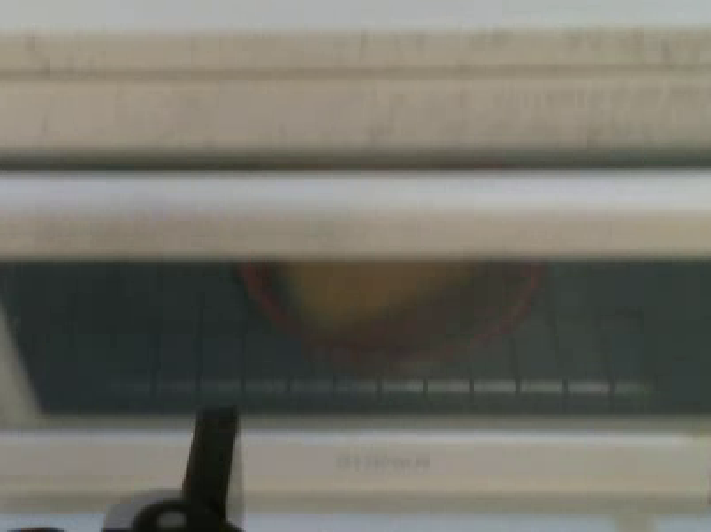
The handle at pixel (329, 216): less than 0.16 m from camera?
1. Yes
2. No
2. No

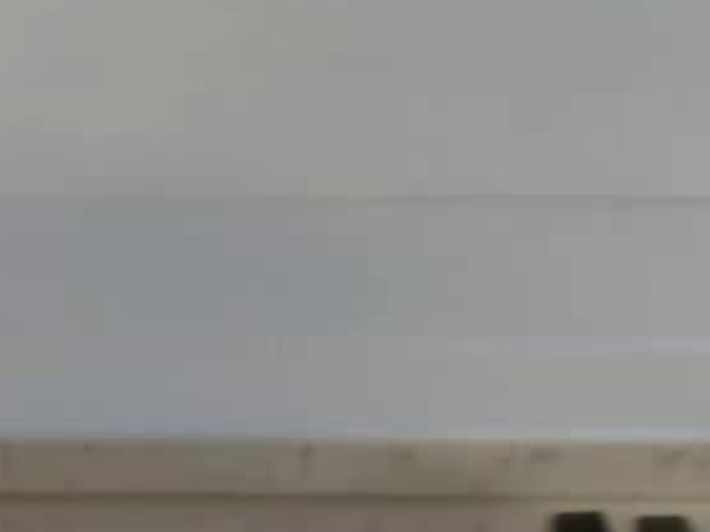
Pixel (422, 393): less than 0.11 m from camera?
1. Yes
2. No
2. No

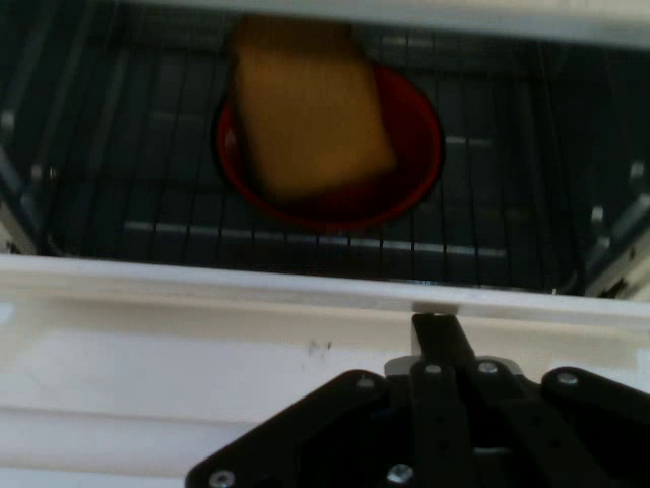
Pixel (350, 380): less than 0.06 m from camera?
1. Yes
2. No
2. No

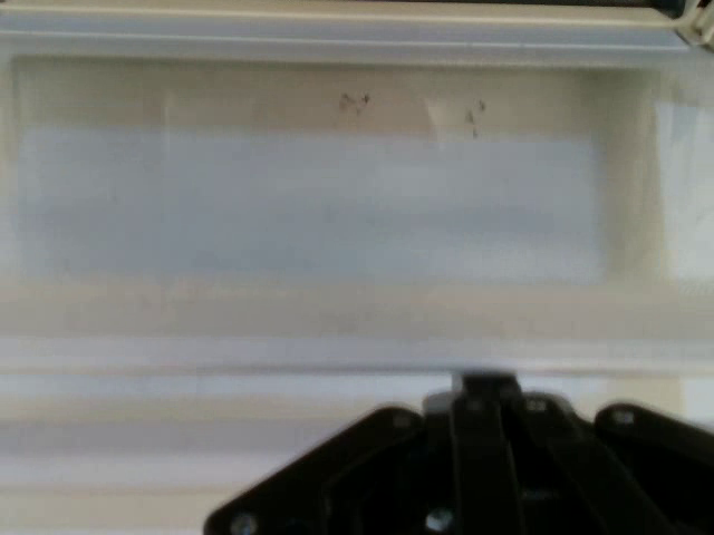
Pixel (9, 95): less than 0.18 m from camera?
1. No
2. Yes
1. No

